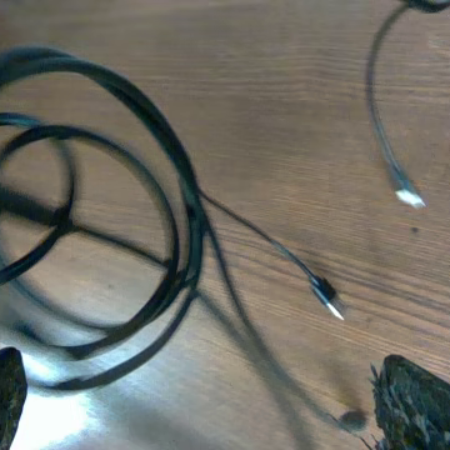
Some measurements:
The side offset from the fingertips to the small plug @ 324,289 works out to 0.093 meters right.
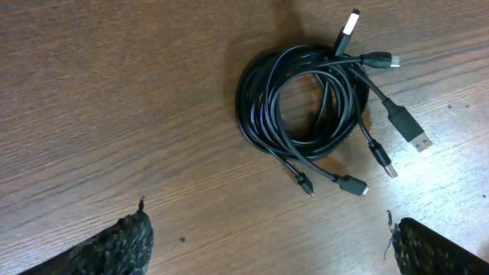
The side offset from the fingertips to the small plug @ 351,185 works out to 0.056 meters right.
